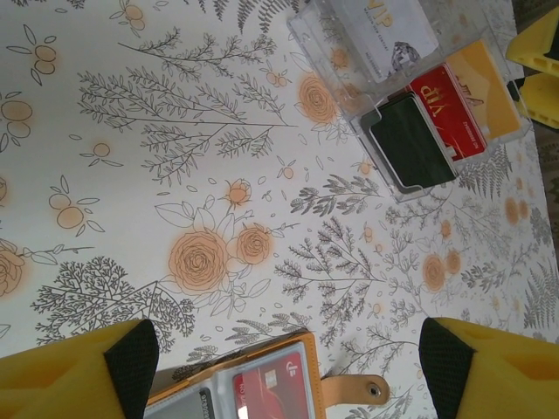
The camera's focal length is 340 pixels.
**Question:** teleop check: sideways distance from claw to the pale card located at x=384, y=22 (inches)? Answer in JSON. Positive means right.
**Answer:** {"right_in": 3.2}

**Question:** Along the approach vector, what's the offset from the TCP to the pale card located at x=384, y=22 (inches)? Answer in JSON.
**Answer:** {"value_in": 9.6}

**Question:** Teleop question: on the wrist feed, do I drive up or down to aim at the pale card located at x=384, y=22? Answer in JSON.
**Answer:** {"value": "up"}

